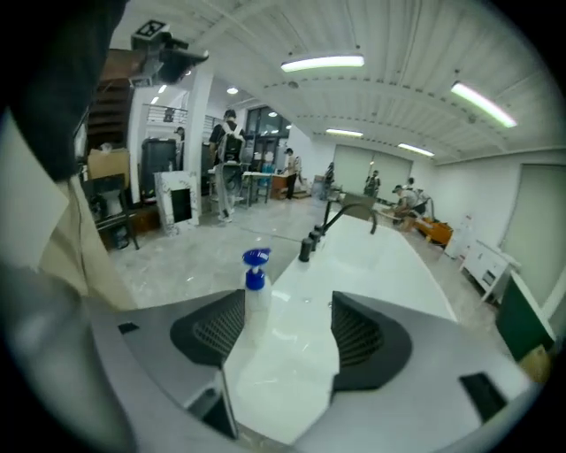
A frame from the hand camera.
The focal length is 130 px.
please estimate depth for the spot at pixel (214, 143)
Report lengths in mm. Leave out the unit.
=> 1576
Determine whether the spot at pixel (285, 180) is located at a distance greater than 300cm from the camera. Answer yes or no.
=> yes
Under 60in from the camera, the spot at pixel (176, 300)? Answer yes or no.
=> yes
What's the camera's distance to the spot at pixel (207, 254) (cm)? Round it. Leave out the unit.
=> 131
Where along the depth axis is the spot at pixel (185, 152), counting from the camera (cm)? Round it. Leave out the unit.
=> 170
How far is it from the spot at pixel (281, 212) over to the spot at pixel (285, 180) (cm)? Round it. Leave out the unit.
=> 161
